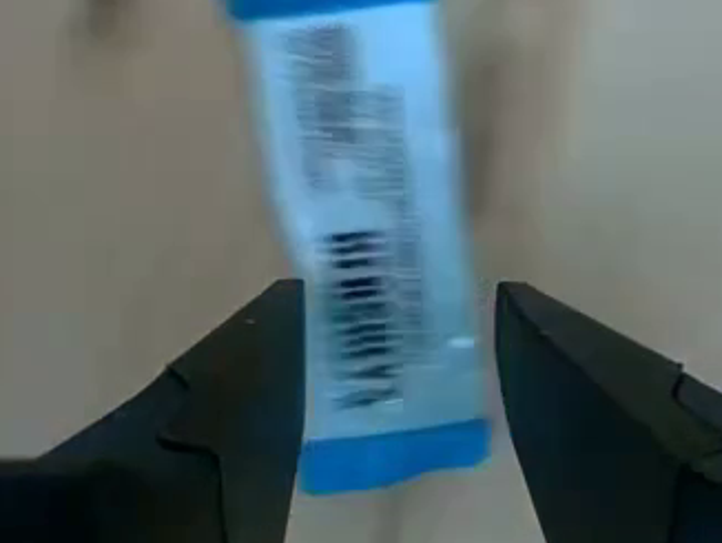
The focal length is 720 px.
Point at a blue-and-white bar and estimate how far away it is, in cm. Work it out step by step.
Position in the image: (366, 202)
Opposite edges: (282, 226), (459, 198)
Size in pixels = sqrt((459 - 282)^2 + (226 - 198)^2) = 179 px
Actual size: about 3.0 cm
Distance = focal length * actual size / size in pixels = 720 * 3.0 / 179 = 12.1 cm
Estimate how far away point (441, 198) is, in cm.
11.9
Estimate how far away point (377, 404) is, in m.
0.123
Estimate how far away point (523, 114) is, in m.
0.136
